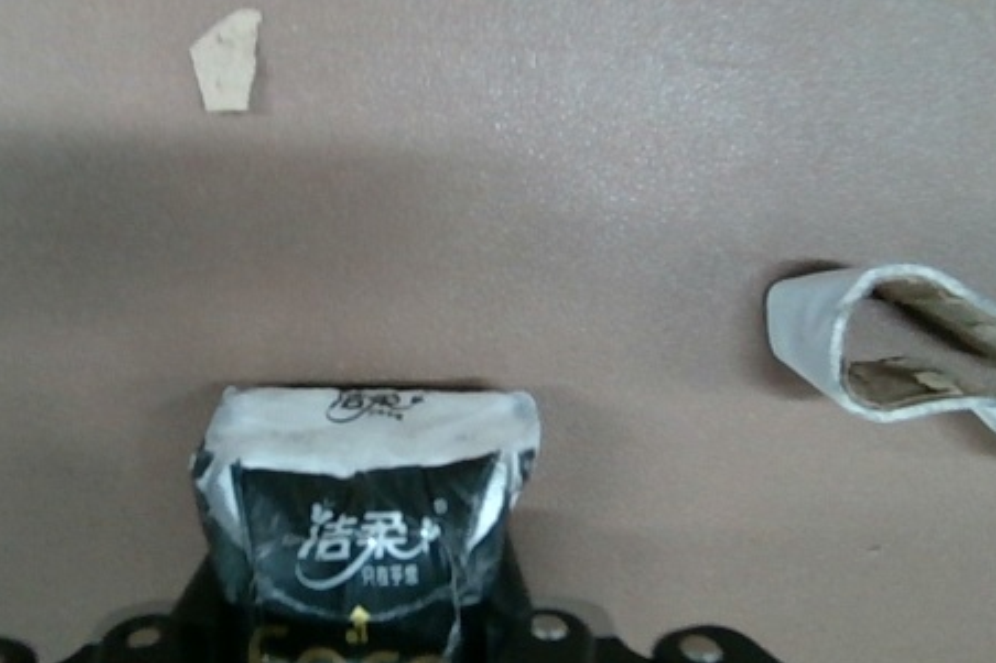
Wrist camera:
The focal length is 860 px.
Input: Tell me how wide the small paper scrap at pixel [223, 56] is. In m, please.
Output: 0.011 meters
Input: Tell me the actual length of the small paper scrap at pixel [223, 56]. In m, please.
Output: 0.016 meters
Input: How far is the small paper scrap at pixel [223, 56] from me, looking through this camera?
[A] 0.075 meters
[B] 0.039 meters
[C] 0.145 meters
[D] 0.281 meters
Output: [C]
